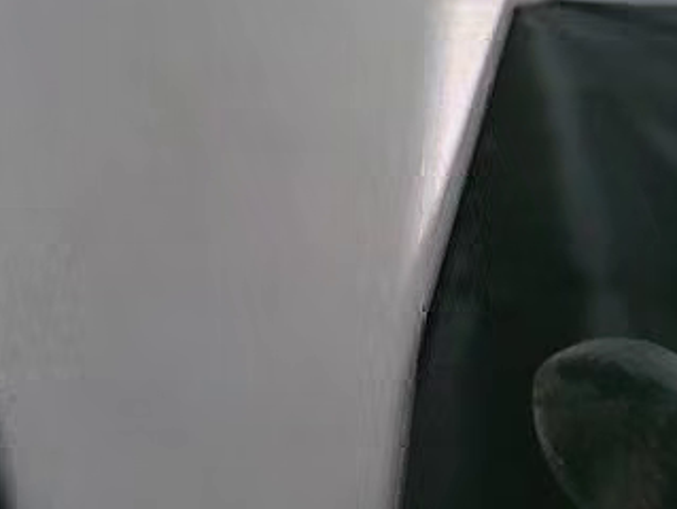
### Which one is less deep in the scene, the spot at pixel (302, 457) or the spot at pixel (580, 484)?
the spot at pixel (302, 457)

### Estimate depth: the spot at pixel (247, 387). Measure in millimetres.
63 millimetres

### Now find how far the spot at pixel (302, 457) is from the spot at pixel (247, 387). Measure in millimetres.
10 millimetres

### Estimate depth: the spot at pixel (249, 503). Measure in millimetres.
68 millimetres

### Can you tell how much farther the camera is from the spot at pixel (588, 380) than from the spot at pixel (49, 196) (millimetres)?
41 millimetres

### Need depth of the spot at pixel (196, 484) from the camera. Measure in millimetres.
66 millimetres

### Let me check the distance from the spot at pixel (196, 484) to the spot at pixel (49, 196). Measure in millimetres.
26 millimetres

